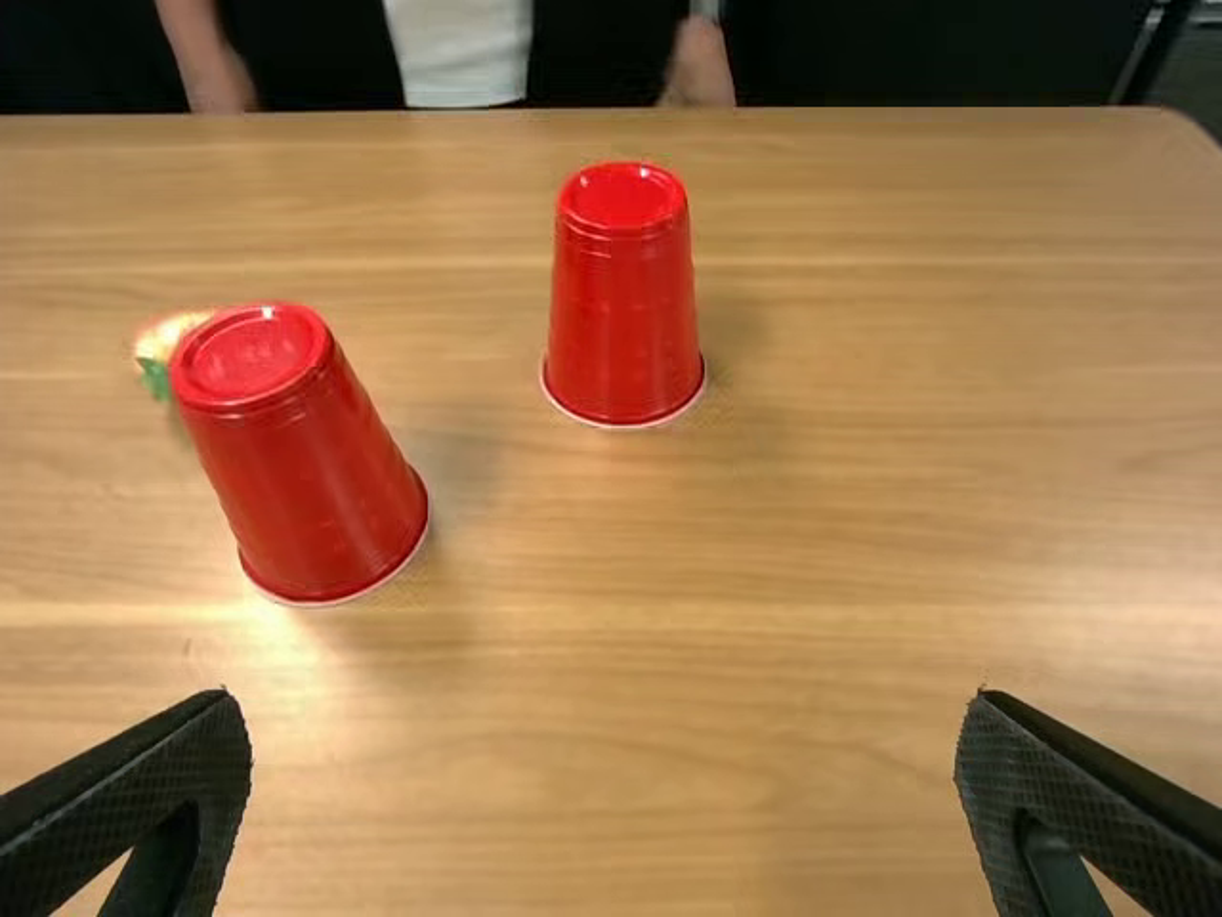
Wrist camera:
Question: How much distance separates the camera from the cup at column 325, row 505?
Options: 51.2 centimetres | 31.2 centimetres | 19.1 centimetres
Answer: 31.2 centimetres

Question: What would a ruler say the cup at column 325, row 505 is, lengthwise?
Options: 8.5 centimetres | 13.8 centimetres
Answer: 13.8 centimetres

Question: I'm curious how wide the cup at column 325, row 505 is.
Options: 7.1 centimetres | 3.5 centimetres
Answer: 7.1 centimetres

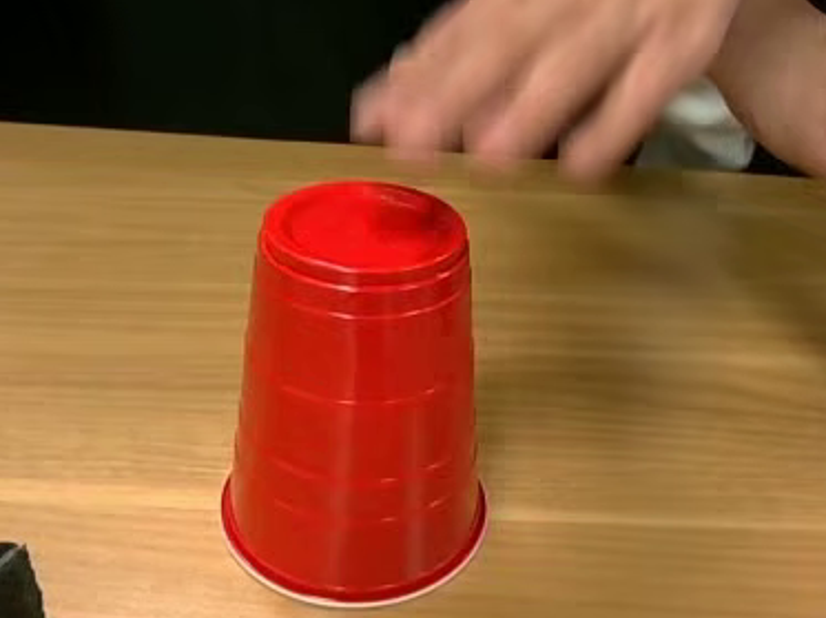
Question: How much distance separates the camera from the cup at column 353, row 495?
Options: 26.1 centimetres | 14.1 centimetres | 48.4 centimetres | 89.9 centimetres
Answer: 26.1 centimetres

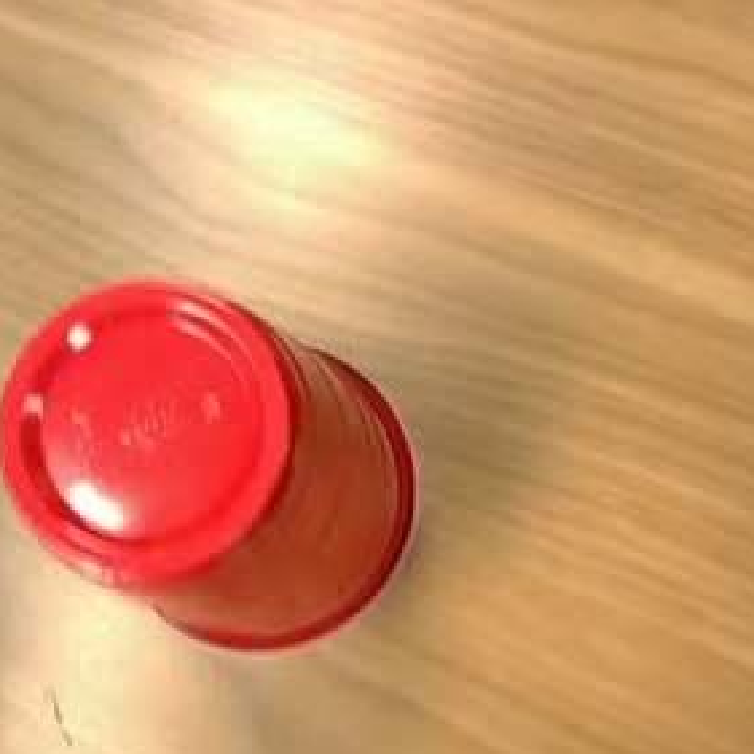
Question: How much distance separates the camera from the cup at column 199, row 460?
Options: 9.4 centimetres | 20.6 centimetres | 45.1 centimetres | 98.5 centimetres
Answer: 20.6 centimetres

